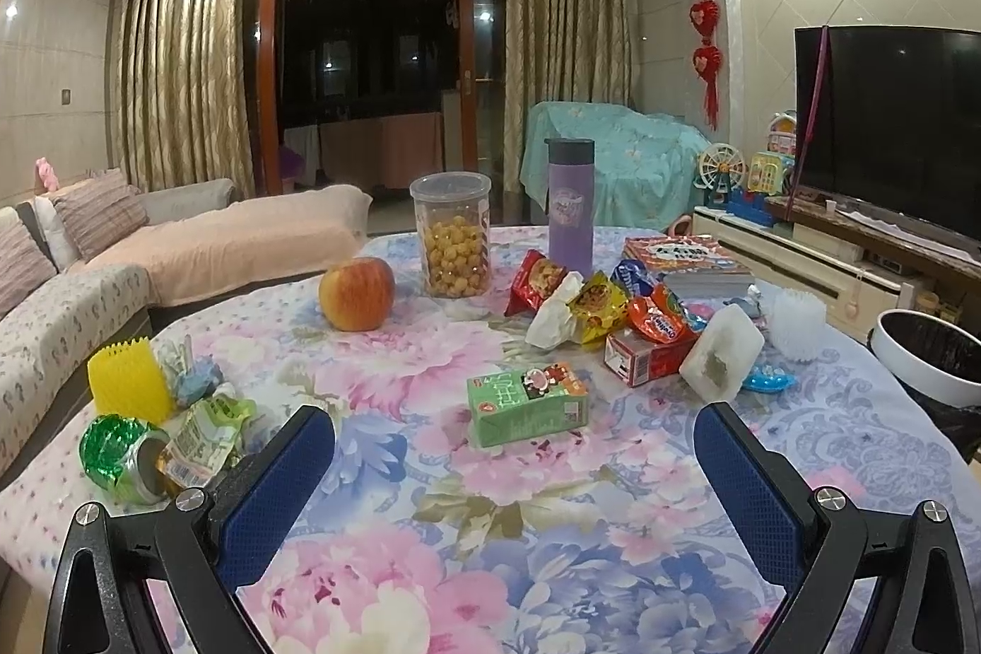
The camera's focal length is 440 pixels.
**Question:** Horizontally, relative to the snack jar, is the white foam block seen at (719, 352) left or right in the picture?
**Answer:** Right

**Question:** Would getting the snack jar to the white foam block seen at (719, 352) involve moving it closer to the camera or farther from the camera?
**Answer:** Closer

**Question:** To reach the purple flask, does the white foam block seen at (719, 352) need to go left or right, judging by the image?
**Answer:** Left

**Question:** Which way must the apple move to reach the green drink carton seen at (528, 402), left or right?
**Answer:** Right

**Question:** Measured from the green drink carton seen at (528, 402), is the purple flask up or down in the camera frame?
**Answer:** Up

